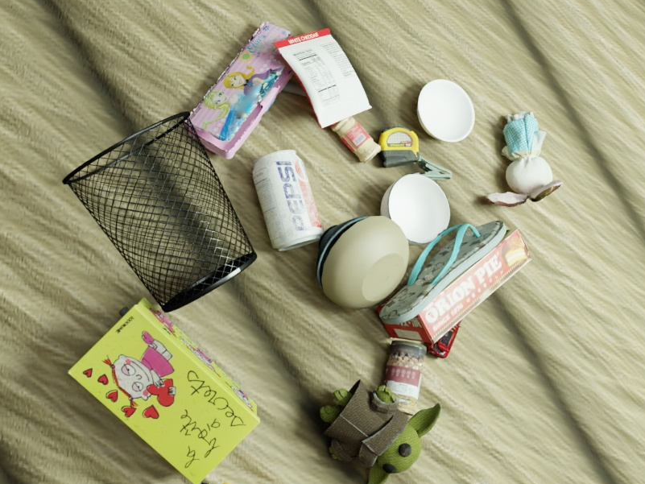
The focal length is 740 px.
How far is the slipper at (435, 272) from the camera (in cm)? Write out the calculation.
Opposite edges: (382, 321), (497, 220)
Real span across the view ≈ 23.1 cm
Span in the image = √((497 - 382)² + (321 - 220)²) = 153 px
Depth = focal length × real span / span in the image = 740 × 23.1 / 153 = 111.7 cm
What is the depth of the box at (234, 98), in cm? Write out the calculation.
Opposite edges: (289, 32), (203, 144)
Real span across the view ≈ 21.3 cm
Span in the image = √((289 - 203)² + (144 - 32)²) = 141 px
Depth = focal length × real span / span in the image = 740 × 21.3 / 141 = 111.8 cm
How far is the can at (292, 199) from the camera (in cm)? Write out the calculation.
Opposite edges: (271, 152), (299, 247)
Real span across the view ≈ 14.7 cm
Span in the image = √((299 - 271)² + (247 - 152)²) = 99 px
Depth = focal length × real span / span in the image = 740 × 14.7 / 99 = 109.9 cm
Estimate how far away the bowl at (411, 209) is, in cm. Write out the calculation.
Opposite edges: (392, 183), (442, 231)
Real span across the view ≈ 11.1 cm
Span in the image = √((442 - 392)² + (231 - 183)²) = 69 px
Depth = focal length × real span / span in the image = 740 × 11.1 / 69 = 119.0 cm
